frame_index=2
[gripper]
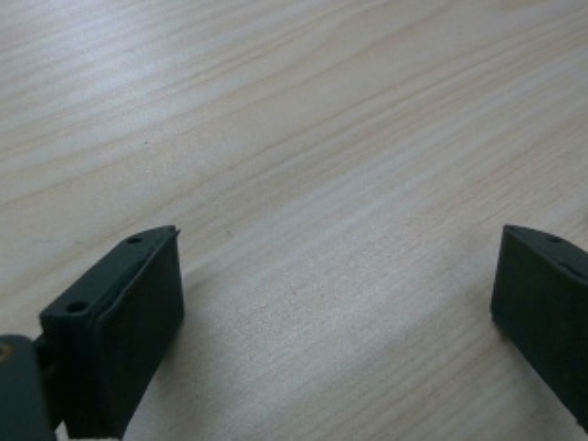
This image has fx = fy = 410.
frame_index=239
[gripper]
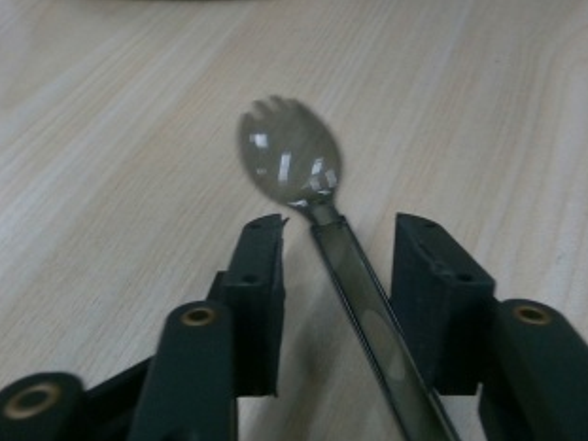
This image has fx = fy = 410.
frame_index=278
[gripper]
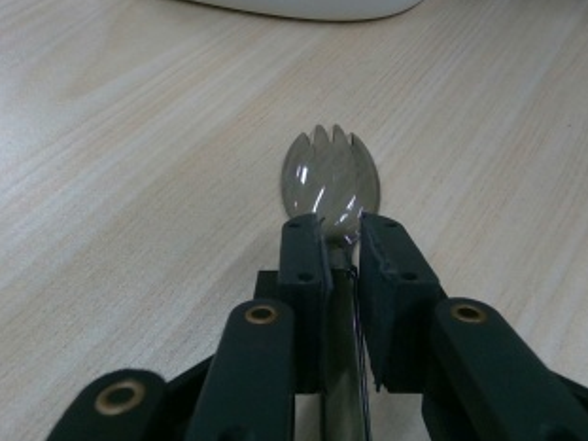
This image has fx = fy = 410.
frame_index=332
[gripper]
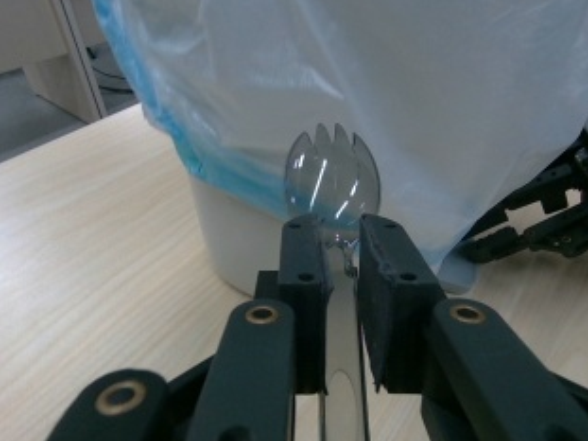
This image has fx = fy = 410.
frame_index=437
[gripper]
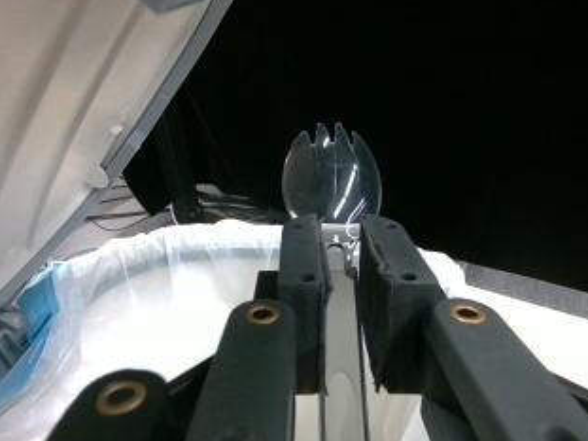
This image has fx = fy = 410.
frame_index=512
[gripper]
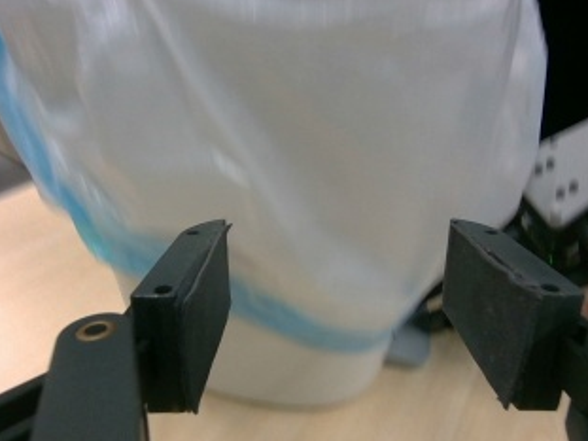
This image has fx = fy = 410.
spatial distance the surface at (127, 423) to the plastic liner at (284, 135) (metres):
0.11
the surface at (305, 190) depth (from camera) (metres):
0.15
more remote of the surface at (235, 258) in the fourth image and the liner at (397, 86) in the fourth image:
surface at (235, 258) in the fourth image
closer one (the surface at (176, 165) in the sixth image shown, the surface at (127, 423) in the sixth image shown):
surface at (127, 423) in the sixth image shown
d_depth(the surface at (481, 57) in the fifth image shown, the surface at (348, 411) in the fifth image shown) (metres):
0.91
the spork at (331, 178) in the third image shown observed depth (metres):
0.12
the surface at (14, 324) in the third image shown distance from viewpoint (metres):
0.11
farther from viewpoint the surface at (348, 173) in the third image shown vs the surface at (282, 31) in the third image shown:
surface at (282, 31) in the third image shown
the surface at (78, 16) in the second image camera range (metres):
0.17
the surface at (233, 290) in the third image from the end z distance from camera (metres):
0.31
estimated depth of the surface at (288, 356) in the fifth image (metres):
0.06
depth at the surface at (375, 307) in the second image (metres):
0.10
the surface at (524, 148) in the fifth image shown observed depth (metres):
1.07
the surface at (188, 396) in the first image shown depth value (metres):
0.10
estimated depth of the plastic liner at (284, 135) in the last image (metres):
0.14
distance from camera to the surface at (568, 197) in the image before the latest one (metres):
1.08
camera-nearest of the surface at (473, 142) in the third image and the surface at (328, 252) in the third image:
surface at (328, 252) in the third image
